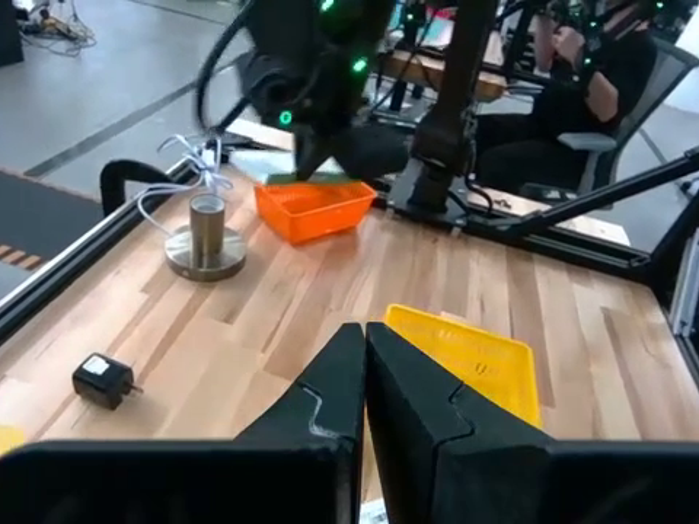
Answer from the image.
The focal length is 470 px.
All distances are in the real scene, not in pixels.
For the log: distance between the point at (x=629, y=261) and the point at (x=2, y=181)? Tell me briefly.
Just about 2359 mm.
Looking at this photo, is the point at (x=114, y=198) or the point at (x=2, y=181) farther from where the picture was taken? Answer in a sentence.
The point at (x=2, y=181) is further.
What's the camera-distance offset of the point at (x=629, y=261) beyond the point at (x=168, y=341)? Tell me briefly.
301 mm more distance.
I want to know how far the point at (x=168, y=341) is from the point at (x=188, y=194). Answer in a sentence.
It comes to 284 mm.
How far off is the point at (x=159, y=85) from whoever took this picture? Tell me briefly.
Close to 3209 mm.
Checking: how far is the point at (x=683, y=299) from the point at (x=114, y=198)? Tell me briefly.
Just about 842 mm.
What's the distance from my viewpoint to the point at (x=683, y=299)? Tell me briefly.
Around 706 mm.
